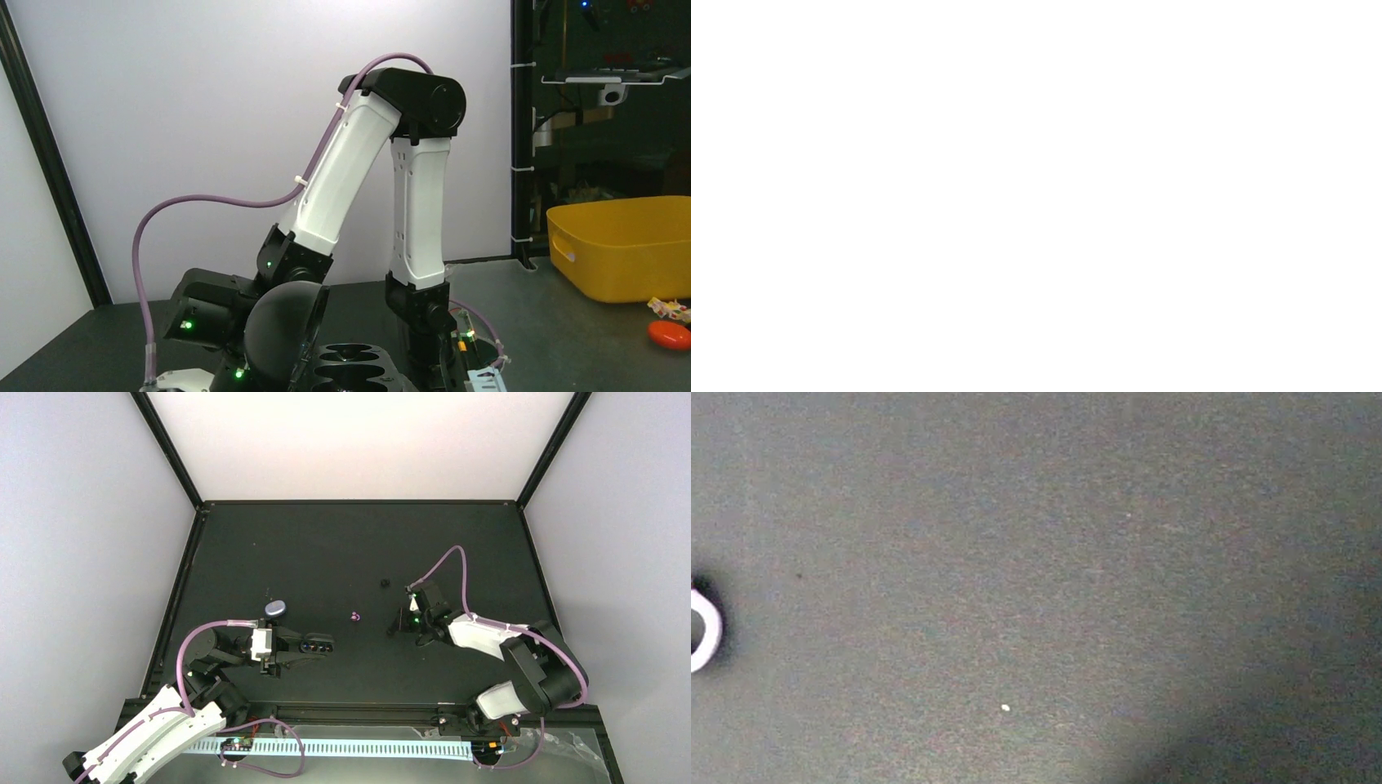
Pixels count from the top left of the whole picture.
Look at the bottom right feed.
From the look of it, the surface at (706,560) is 17 cm from the camera.
From the look of it, the surface at (898,592) is 14 cm from the camera.
From the look of it, the surface at (784,419) is 16 cm from the camera.
From the look of it, the surface at (1202,615) is 11 cm from the camera.
From the look of it, the surface at (1250,511) is 11 cm from the camera.
From the look of it, the surface at (1080,675) is 12 cm from the camera.
